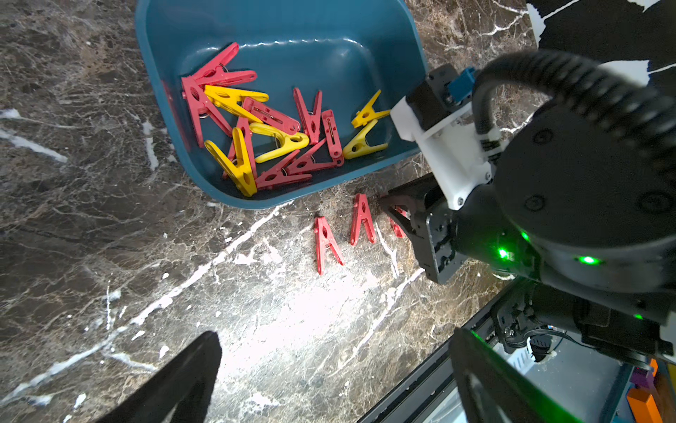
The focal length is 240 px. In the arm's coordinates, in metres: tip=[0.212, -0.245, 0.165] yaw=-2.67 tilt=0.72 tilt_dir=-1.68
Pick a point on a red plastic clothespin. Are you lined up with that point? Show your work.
Red plastic clothespin: pixel (360, 212)
Spot straight below the gripper: (265, 278)
Gap right in the image ≈ 0.099 m
Gap up in the image ≈ 0.063 m
Image right, in the arm's axes = (cos(yaw), sin(yaw)) = (cos(-2.67), sin(-2.67)) = (-0.891, -0.454)
Image up, in the arm's axes = (-sin(yaw), cos(yaw)) = (0.454, -0.891)
Move = gap right · image right + gap up · image up = 0.099 · (-0.891, -0.454) + 0.063 · (0.454, -0.891) = (-0.060, -0.101) m
Target = tip + move = (0.212, -0.245) + (-0.060, -0.101) = (0.152, -0.346) m
Distance to move = √((-0.060)² + (-0.101)²) = 0.117 m
Lined up (within 0.02 m)? 0.117 ≥ 0.02, so no
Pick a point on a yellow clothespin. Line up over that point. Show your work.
Yellow clothespin: pixel (367, 113)
Spot straight below the gripper: (265, 278)
Gap right in the image ≈ 0.108 m
Gap up in the image ≈ 0.170 m
Image right, in the arm's axes = (cos(yaw), sin(yaw)) = (cos(-2.67), sin(-2.67)) = (-0.891, -0.454)
Image up, in the arm's axes = (-sin(yaw), cos(yaw)) = (0.454, -0.891)
Move = gap right · image right + gap up · image up = 0.108 · (-0.891, -0.454) + 0.170 · (0.454, -0.891) = (-0.019, -0.201) m
Target = tip + move = (0.212, -0.245) + (-0.019, -0.201) = (0.193, -0.446) m
Distance to move = √((-0.019)² + (-0.201)²) = 0.202 m
Lined up to begin with (within 0.02 m)? 0.202 ≥ 0.02, so no
